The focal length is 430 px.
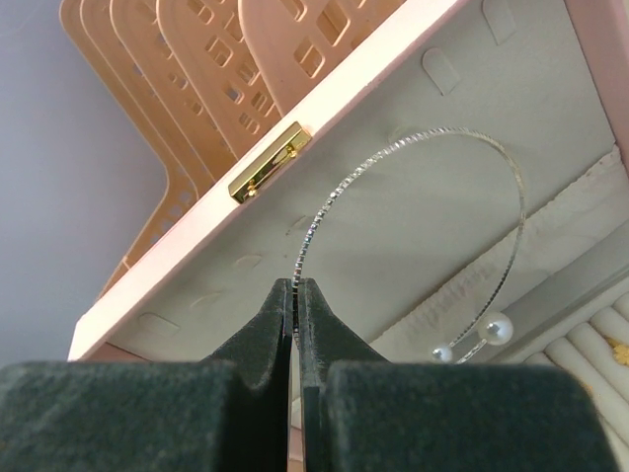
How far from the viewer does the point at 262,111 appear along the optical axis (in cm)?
26.6

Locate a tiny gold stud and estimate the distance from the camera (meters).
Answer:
[626,354], 0.208 meters

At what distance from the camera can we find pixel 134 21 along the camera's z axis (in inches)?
10.94

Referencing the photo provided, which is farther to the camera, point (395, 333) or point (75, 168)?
point (75, 168)

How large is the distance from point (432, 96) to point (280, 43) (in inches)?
2.43

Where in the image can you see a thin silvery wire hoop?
(522, 203)

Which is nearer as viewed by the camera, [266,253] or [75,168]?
[266,253]

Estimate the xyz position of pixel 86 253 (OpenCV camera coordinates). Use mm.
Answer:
(-271, 21, 497)

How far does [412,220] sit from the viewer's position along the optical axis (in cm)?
18.7

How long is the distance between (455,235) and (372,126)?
0.237 feet

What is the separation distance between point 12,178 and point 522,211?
0.462 metres

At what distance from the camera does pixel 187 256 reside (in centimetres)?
14.5

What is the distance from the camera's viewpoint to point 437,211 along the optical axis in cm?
18.8

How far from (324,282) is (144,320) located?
79mm

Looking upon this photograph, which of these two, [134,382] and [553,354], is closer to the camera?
[134,382]

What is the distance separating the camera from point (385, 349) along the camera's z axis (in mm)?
225

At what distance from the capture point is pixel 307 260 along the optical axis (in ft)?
0.601

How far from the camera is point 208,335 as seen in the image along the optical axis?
7.63 inches

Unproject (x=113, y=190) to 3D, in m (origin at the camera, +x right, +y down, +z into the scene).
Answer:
(-0.231, -0.053, 0.484)
